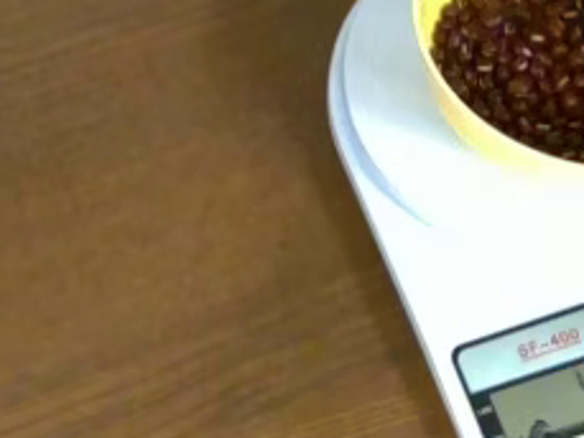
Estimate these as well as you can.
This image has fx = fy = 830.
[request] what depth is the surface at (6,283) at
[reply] 34.7 cm
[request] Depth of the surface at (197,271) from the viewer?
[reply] 35.0 cm
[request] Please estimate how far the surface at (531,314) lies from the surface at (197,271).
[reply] 12.8 cm
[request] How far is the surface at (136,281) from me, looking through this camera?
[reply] 34.8 cm
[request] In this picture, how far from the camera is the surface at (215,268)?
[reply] 35.0 cm
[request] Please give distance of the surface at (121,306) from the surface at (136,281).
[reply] 1.3 cm
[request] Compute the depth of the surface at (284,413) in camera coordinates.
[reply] 33.3 cm
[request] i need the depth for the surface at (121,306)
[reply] 34.5 cm
